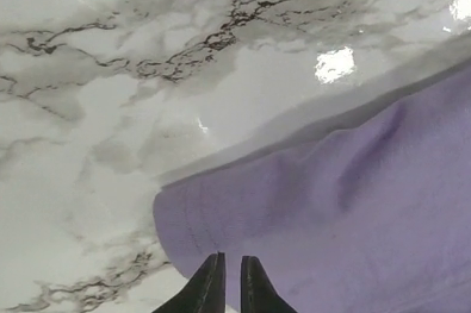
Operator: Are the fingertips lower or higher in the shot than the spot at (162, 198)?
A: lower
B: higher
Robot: A
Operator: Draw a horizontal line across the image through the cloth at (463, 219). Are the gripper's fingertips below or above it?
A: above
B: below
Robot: B
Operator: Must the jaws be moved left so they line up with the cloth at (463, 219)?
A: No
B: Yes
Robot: A
